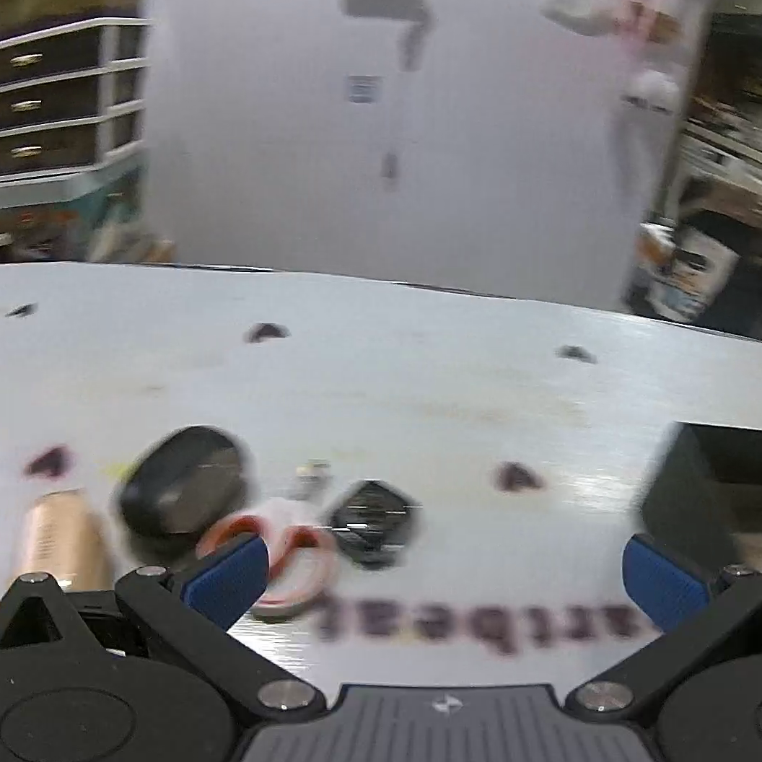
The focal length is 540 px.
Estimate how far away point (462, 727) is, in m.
0.06
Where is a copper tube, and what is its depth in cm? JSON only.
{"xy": [59, 547], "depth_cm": 17.9}
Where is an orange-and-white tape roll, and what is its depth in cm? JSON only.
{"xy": [281, 554], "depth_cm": 23.7}
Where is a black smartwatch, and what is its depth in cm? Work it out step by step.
Location: (371, 522)
Endpoints: (341, 497), (405, 547)
Apparent span = √((405 - 341)² + (547 - 497)²) = 81 px
Physical span ≈ 4.1 cm
Distance from the camera = focal length · physical span / apparent span = 540 · 4.1 / 81 = 27.3 cm
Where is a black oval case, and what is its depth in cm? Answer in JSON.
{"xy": [184, 482], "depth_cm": 23.1}
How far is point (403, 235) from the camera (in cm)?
109.0
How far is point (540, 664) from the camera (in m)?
0.22
